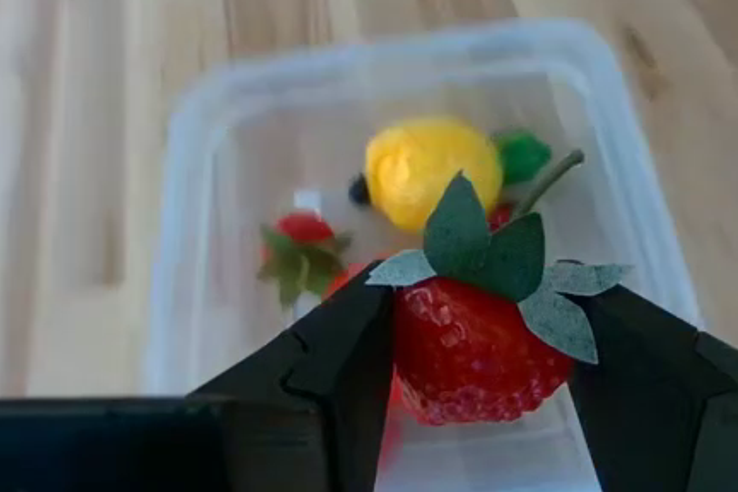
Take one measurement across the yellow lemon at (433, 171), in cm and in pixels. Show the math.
Real size ≈ 5.5 cm
Endpoints: (367, 191), (498, 152)
Size in the image = √((498 − 367)² + (191 − 152)²) = 137 px
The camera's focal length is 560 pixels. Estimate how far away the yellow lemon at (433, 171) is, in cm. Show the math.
Distance = focal length × real size ÷ size in the image = 560 × 5.5 ÷ 137 = 22.5 cm
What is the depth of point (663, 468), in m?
0.066
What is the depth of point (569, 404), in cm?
21.8
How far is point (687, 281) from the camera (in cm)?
23.7
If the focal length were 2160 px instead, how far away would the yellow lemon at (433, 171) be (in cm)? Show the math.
Distance = focal length × real size ÷ size in the image = 2160 × 5.5 ÷ 137 = 86.7 cm
